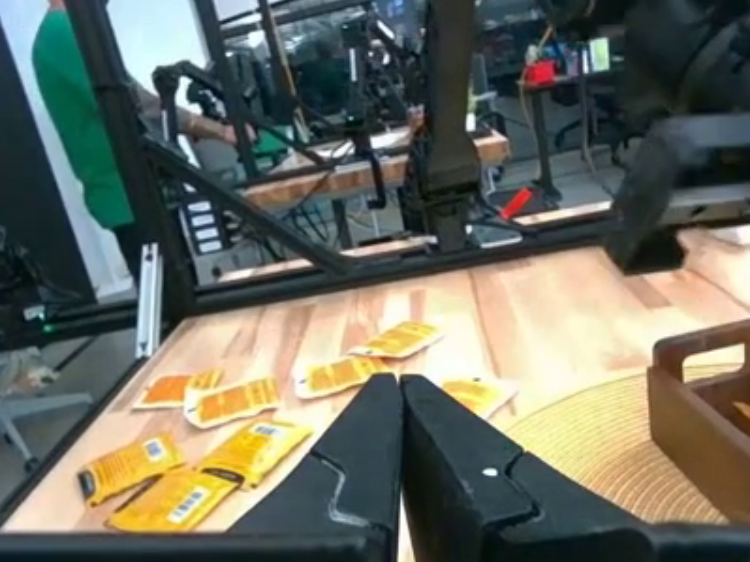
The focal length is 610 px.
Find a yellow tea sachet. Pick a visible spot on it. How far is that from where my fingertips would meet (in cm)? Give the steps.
Where the fingertips would meet: at (408, 406), depth ≈ 10.9 cm
Yellow tea sachet: at (138, 463), depth ≈ 47.5 cm
Ahead = object depth - fingertip depth = 47.5 - 10.9 = 36.6 cm
Right of the fingertips ≈ -17.5 cm
Down from the fingertips ≈ 10.7 cm
Straight-line distance = sqrt(ahead^2 + right^2 + down^2) = sqrt(36.6^2 + (-17.5)^2 + 10.7^2) = 42.0 cm
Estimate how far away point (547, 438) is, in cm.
39.7
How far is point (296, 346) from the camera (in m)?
0.64
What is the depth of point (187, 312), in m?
0.81
